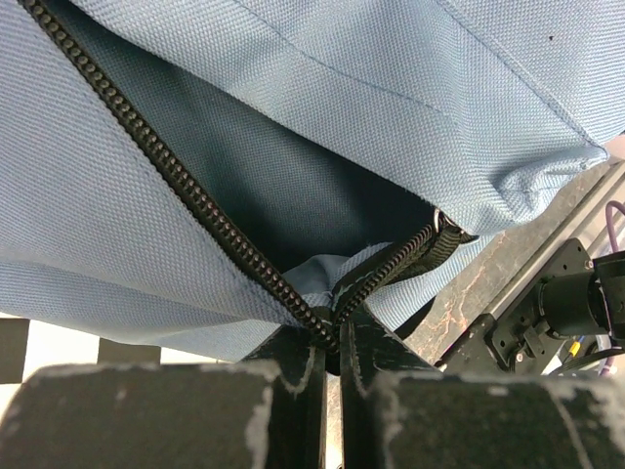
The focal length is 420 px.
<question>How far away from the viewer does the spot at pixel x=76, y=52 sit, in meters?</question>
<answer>Depth: 0.10 meters.</answer>
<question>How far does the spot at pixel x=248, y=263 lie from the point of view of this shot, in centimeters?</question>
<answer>Roughly 10 centimeters from the viewpoint.</answer>
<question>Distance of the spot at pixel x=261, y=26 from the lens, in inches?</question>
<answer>5 inches.</answer>
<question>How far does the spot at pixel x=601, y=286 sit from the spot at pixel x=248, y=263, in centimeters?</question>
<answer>Roughly 37 centimeters in a straight line.</answer>
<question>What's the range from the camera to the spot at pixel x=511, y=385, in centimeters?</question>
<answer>Close to 3 centimeters.</answer>
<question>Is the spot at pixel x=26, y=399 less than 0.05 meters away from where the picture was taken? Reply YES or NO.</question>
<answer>YES</answer>
